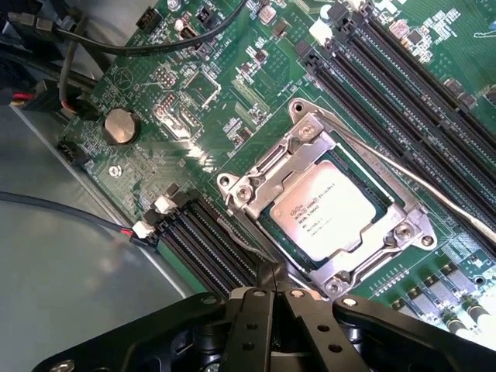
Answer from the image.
Q: Estimate the true distance between the green motherboard at (194, 92) and the cpu at (332, 213).
Options: 1 in | 4 in | 2 in
A: 4 in
Q: Estimate the real-world distance between the thin metal lever at (434, 194) and the metal-framed socket at (249, 191).
Options: 4 in | 5 in
A: 4 in
Q: Which would the camera see as farther away: the green motherboard or the thin metal lever?
Options: the thin metal lever | the green motherboard
A: the green motherboard
